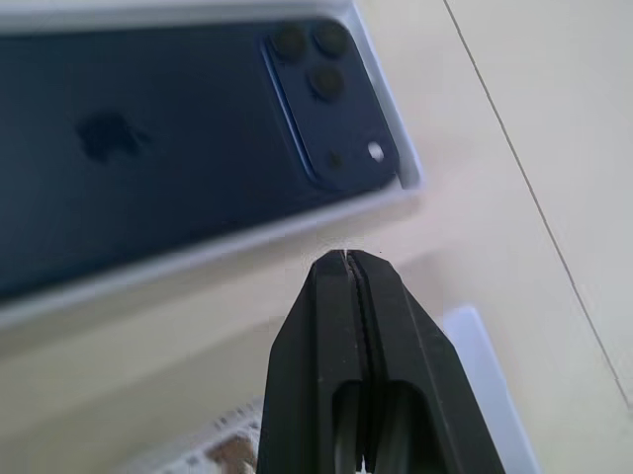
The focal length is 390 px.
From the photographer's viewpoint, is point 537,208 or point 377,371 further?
point 537,208

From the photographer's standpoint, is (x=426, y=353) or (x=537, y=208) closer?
(x=426, y=353)

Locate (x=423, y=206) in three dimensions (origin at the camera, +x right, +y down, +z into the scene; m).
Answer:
(0.057, -0.015, 0.198)

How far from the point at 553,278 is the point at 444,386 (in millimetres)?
215

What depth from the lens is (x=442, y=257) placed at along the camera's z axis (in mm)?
199

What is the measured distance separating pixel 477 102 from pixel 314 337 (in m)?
0.217

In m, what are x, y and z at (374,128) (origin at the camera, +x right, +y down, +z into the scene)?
(0.027, -0.047, 0.171)

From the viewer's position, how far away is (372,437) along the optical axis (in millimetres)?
64

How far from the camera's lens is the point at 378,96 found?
0.631ft

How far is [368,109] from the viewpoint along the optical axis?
0.562 feet

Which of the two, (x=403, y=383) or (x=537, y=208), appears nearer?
(x=403, y=383)

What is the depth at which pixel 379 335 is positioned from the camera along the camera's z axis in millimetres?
64

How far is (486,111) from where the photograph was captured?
0.233 meters

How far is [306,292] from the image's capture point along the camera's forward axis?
0.077 m

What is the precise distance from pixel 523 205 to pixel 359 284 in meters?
0.200

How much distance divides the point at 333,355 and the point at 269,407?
14mm

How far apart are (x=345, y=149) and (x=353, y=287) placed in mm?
99

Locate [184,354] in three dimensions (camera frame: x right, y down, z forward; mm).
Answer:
(-49, 45, 149)

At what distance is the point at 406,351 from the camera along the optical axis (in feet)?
0.203

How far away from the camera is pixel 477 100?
0.231 metres
